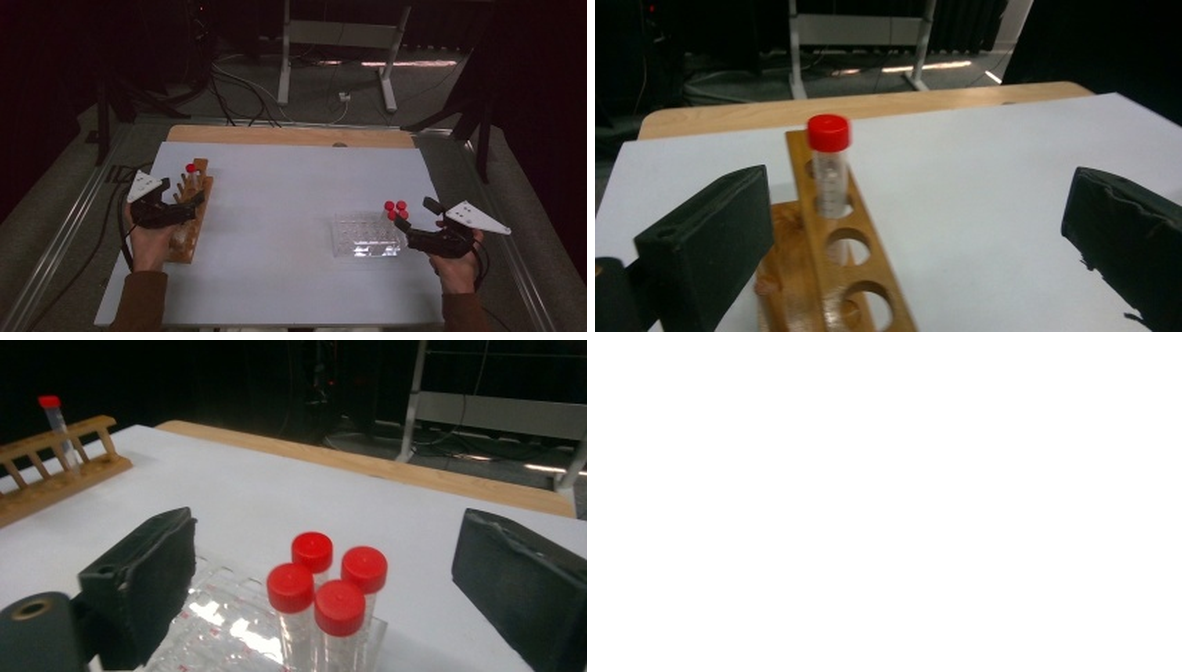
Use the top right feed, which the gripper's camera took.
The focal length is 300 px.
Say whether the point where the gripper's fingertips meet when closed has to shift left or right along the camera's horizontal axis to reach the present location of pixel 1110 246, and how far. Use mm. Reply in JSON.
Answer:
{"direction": "right", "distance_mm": 43}

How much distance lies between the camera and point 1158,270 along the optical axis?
0.061 m

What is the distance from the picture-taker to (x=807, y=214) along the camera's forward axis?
0.159 m

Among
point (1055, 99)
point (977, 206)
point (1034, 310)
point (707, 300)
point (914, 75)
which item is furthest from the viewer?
point (914, 75)

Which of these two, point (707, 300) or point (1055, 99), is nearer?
point (707, 300)

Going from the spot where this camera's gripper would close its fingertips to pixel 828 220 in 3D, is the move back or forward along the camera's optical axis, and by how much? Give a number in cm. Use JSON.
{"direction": "forward", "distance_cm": 4.3}

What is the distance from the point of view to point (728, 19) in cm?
139.9

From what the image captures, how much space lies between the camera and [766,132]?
34.6 centimetres

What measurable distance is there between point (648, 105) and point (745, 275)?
4.866 feet

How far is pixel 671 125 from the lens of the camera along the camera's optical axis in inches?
14.30

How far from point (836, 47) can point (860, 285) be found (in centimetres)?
221.1

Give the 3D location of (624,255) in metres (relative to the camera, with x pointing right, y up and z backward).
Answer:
(-0.189, -0.064, -0.214)

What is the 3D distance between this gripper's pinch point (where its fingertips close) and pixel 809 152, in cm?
10.6

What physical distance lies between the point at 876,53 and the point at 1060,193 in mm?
2111

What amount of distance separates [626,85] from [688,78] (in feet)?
1.772

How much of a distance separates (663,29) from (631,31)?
1.814ft

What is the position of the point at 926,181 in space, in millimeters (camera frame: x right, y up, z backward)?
(40, -16, -319)

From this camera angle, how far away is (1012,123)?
444 mm

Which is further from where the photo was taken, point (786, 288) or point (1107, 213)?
point (786, 288)

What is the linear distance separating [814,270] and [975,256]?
0.162 metres

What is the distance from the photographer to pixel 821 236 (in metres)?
0.149

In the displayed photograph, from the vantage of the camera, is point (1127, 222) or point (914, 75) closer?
point (1127, 222)

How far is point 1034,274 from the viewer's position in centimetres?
24.9

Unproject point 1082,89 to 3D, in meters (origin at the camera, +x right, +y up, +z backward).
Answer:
(0.424, 0.169, -0.651)

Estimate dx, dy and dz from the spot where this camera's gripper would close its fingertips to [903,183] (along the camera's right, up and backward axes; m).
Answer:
(0.005, -0.010, -0.199)

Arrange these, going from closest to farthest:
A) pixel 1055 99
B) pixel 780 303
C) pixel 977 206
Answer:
pixel 780 303 → pixel 977 206 → pixel 1055 99

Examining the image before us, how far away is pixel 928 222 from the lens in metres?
0.277
